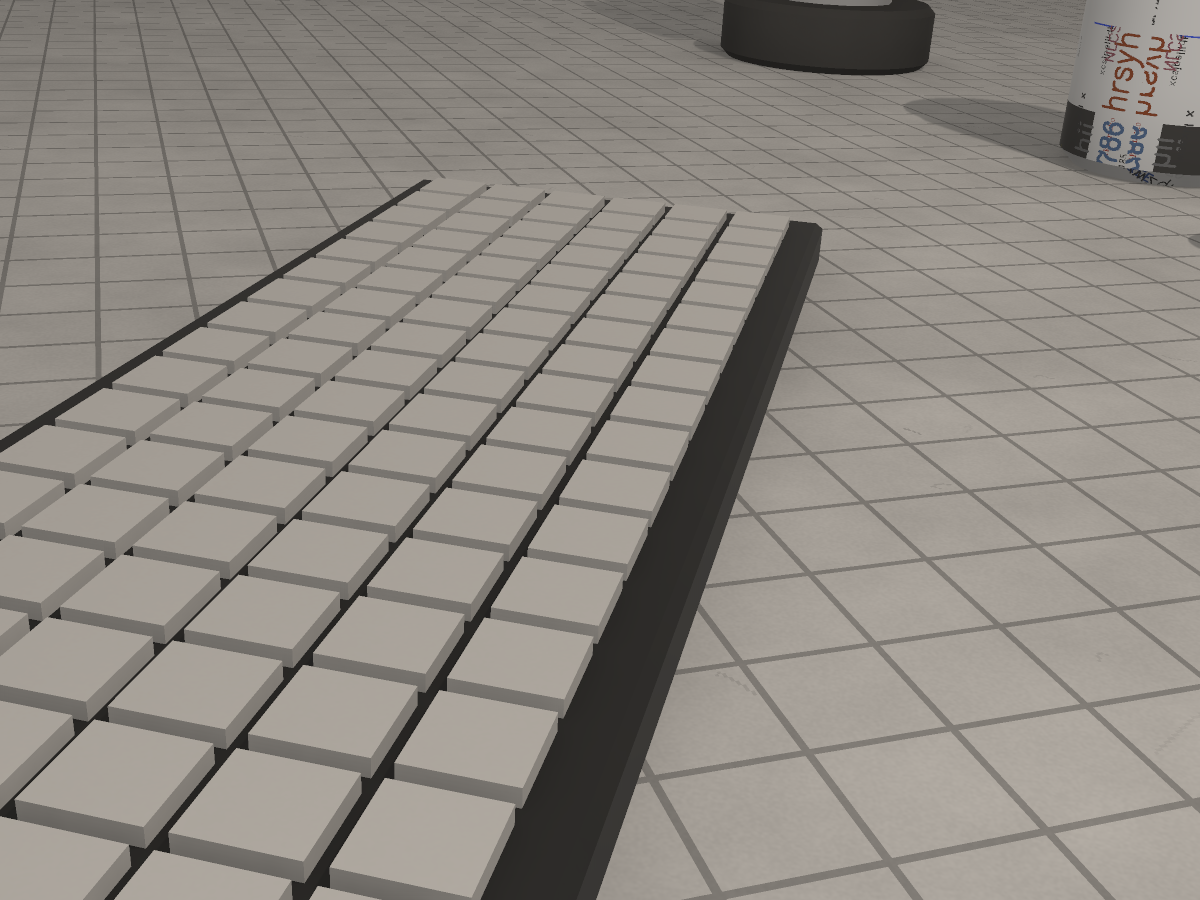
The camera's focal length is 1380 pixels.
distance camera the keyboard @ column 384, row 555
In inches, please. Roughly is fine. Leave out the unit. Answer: 9
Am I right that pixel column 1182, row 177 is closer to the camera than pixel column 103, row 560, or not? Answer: No
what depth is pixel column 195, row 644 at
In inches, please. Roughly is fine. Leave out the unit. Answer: 7
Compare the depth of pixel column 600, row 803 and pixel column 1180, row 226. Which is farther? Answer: pixel column 1180, row 226
